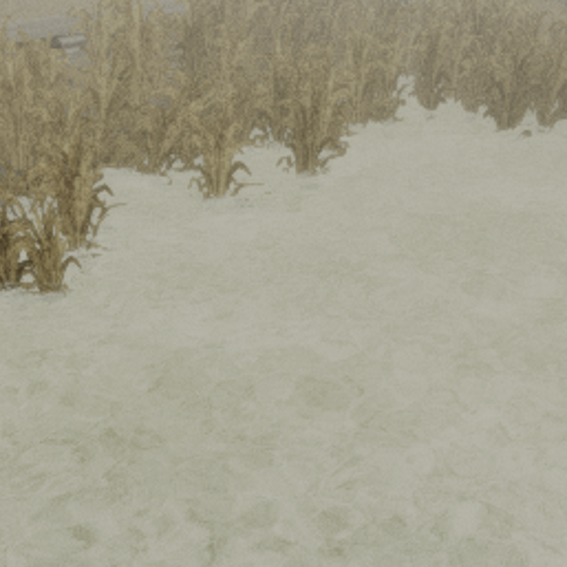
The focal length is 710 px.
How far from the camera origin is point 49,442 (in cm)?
544

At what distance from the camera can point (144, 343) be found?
6.93m

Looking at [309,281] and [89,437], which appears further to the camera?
[309,281]

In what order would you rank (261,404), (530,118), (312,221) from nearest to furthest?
1. (261,404)
2. (312,221)
3. (530,118)

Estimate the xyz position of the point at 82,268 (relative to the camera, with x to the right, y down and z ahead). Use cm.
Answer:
(-224, -15, 764)

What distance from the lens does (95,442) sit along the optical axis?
18.0ft

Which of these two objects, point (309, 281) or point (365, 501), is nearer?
point (365, 501)

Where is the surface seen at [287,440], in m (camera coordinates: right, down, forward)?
(0.02, 1.30, 5.69)

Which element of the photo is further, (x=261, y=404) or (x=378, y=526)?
(x=261, y=404)

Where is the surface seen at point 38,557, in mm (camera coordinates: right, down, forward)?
(-1637, 1827, 4369)

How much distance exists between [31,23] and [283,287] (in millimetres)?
15720

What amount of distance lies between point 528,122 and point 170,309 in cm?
889

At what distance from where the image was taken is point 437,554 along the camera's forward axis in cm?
470

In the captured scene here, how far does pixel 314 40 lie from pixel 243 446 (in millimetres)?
12210

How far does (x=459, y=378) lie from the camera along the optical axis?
22.0ft

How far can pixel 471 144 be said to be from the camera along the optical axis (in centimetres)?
1295

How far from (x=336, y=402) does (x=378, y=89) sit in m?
7.38

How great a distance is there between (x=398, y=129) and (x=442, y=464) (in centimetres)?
929

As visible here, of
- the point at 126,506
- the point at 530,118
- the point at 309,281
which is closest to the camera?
the point at 126,506

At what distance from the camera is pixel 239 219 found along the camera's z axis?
33.1 ft

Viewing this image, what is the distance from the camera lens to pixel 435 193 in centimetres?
1109

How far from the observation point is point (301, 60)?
39.4 feet

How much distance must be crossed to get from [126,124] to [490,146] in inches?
241
